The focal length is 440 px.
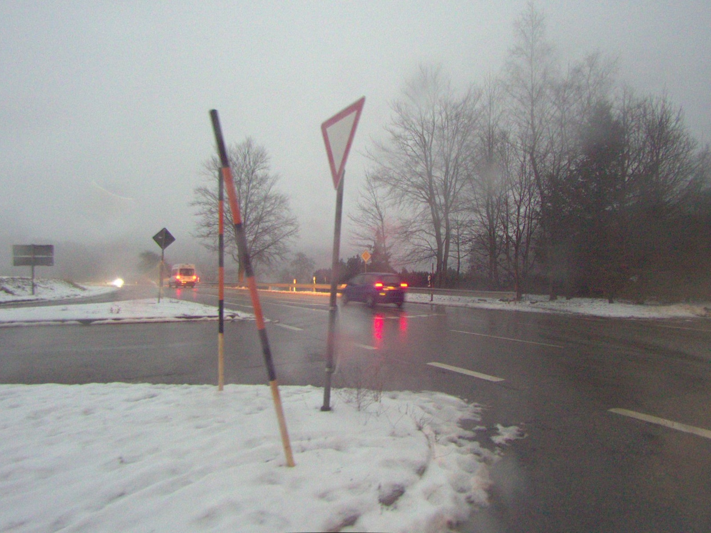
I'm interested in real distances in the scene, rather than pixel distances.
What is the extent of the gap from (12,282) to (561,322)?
115 feet

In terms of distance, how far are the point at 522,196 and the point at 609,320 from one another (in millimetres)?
9650

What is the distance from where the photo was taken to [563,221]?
2443cm

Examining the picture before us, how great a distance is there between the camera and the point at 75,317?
1065cm

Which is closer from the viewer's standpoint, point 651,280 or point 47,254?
point 651,280

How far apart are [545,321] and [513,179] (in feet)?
40.9

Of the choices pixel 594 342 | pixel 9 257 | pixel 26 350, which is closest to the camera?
pixel 26 350

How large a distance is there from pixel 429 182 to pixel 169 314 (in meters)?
24.4

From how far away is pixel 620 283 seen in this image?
24.7 meters

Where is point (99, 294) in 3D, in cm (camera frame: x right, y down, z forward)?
(-818, 87, 1371)

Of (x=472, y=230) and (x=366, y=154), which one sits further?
(x=472, y=230)

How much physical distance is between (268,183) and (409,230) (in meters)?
21.1

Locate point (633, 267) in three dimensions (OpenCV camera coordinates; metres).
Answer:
(14.65, 0.03, 23.64)

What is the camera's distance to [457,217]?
105ft

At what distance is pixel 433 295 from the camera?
86.1 feet

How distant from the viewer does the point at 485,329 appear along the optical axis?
11.1 m

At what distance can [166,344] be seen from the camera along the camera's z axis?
7950 millimetres

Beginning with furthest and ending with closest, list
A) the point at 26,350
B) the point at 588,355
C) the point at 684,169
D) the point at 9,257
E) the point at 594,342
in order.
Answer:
the point at 9,257
the point at 684,169
the point at 594,342
the point at 588,355
the point at 26,350

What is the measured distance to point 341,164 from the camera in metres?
4.05

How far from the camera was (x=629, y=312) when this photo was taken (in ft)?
55.5

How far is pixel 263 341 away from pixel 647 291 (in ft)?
79.6

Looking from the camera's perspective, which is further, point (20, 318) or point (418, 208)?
point (418, 208)

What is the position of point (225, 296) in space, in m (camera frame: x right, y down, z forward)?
(-0.79, 0.18, 2.63)
